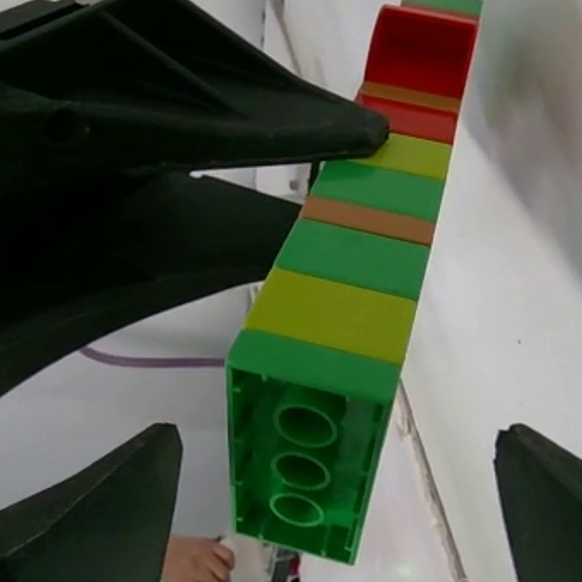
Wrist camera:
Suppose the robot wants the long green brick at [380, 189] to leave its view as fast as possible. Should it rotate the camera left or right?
left

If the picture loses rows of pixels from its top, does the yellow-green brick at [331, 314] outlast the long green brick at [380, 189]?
yes

